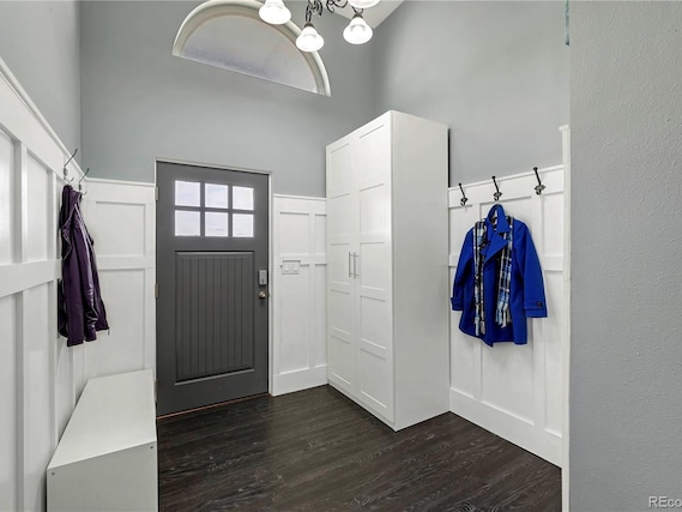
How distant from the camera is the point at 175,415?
106 inches

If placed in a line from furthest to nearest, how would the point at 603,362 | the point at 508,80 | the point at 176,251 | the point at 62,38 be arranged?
the point at 176,251
the point at 508,80
the point at 62,38
the point at 603,362

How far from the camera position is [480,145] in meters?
2.51

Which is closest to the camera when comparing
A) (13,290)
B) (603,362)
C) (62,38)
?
(603,362)

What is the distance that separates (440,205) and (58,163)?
242 cm

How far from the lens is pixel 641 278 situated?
0.49 metres

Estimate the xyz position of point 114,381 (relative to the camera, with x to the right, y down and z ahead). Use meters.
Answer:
(-1.56, 0.87, 2.32)

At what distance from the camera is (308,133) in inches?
129

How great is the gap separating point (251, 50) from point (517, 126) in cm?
246

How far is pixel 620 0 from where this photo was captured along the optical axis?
0.52 m

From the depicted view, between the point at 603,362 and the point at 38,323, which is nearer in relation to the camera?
the point at 603,362

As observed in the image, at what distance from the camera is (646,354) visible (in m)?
0.48

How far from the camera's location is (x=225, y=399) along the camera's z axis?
291cm

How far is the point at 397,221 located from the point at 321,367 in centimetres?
169

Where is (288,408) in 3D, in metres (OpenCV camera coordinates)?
(-0.44, 1.27, 2.80)

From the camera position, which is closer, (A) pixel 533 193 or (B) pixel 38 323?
(B) pixel 38 323

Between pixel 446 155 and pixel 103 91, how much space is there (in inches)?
104

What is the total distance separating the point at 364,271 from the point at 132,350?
189 centimetres

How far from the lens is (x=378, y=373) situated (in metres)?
2.60

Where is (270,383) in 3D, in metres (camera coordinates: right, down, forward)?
(-0.65, 1.16, 3.07)

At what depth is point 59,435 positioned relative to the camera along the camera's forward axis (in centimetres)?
163

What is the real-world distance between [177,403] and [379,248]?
2046 mm

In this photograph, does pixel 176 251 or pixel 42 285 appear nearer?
pixel 42 285
